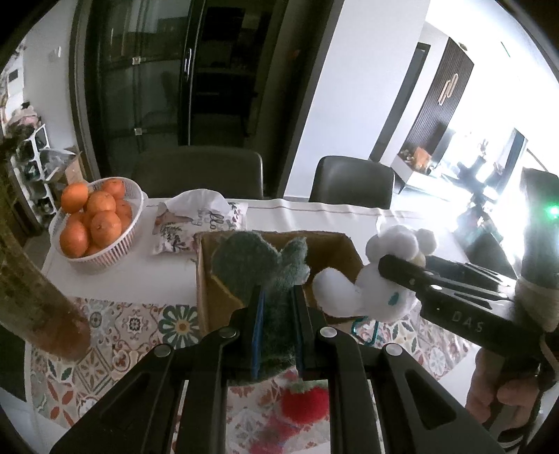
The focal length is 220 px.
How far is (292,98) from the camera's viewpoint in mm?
1240

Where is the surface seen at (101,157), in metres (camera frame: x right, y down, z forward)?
(-1.310, -0.595, 1.117)

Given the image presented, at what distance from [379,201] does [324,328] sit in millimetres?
792

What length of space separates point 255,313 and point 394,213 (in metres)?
0.768

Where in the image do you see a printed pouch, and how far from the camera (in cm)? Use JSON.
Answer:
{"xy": [198, 223], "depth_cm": 40.6}

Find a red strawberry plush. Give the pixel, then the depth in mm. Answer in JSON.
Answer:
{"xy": [304, 404], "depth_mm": 232}

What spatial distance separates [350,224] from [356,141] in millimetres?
1078

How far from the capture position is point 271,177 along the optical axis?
173.9 cm

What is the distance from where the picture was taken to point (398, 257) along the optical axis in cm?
14.9

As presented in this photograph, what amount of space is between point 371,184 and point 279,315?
2.413 ft

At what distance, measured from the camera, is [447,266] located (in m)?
0.148

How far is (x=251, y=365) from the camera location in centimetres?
6.3

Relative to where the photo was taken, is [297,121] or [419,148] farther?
[419,148]

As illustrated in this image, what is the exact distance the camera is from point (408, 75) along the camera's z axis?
184.9 centimetres

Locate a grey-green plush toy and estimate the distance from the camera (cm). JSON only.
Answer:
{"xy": [259, 261], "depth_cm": 13.7}

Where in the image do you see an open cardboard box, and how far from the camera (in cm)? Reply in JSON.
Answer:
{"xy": [335, 244], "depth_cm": 35.6}

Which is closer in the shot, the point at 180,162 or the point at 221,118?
the point at 180,162

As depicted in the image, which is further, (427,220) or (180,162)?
(427,220)

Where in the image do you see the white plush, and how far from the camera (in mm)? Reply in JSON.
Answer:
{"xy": [370, 282], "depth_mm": 156}

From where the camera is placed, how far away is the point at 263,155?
1616 millimetres

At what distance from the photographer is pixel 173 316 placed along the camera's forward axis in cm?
33.4

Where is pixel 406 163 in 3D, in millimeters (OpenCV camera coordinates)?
(1627, -921, 2222)
